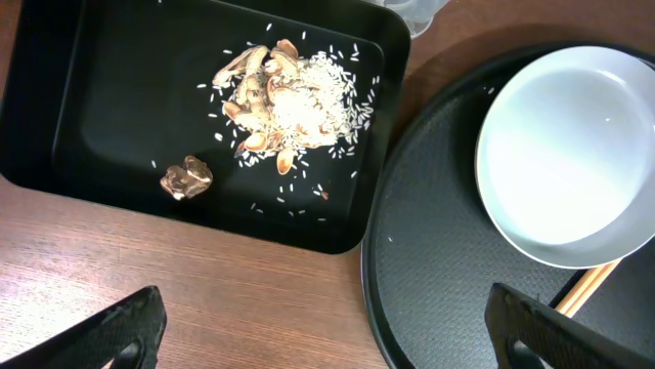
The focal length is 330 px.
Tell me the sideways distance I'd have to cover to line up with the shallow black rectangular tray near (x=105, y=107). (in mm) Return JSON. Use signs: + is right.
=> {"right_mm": -180}
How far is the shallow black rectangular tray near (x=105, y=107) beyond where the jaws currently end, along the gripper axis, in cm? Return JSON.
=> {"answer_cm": 19.7}
